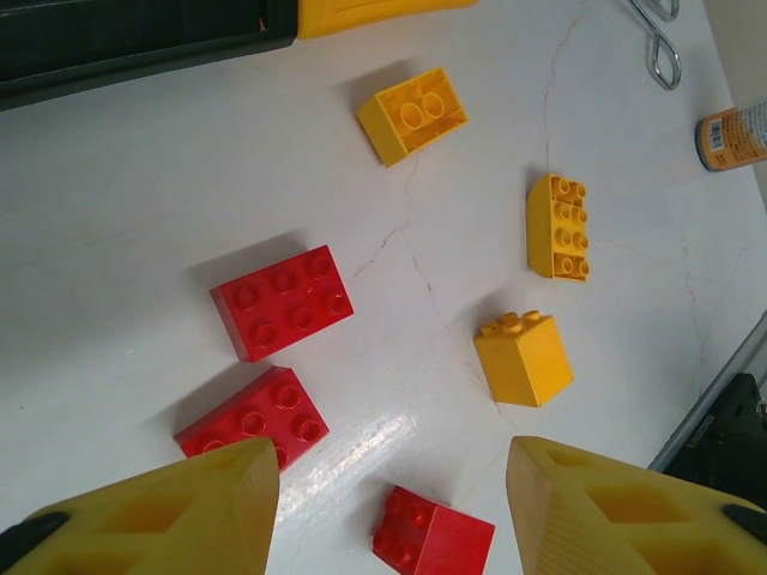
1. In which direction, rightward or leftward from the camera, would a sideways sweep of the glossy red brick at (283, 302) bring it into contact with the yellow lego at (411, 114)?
rightward
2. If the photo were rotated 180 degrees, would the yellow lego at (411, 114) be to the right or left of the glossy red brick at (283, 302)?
left
